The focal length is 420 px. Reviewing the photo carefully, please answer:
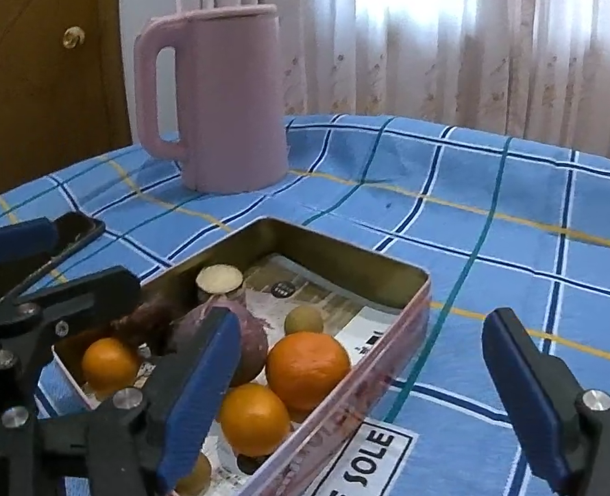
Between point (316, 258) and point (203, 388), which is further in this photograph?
point (316, 258)

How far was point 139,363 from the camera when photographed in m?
0.242

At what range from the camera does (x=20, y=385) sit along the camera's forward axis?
0.278ft

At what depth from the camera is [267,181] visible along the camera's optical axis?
0.503 metres

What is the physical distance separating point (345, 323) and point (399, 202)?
197 mm

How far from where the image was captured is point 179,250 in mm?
374

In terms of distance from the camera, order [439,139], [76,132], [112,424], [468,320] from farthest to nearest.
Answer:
[76,132], [439,139], [468,320], [112,424]

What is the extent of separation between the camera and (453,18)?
1160 millimetres

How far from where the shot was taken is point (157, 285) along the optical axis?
269 millimetres

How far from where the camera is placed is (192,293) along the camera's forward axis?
11.71 inches

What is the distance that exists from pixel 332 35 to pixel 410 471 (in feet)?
3.607

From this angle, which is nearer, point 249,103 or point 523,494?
point 523,494

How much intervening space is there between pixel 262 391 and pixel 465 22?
139.9 centimetres

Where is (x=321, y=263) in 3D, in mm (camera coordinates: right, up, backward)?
(12, -12, -321)

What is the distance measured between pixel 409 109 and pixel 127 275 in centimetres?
128.3

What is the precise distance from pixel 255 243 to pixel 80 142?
0.945 meters

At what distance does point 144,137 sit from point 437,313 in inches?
14.01

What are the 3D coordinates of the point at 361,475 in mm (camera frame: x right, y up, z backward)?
(25, -115, -189)

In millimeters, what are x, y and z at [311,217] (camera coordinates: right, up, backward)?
(6, 30, -414)

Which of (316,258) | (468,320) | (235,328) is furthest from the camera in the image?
(316,258)

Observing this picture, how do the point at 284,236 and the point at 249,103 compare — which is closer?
the point at 284,236

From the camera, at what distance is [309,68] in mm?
1092

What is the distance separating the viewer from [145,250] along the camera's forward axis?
378 mm
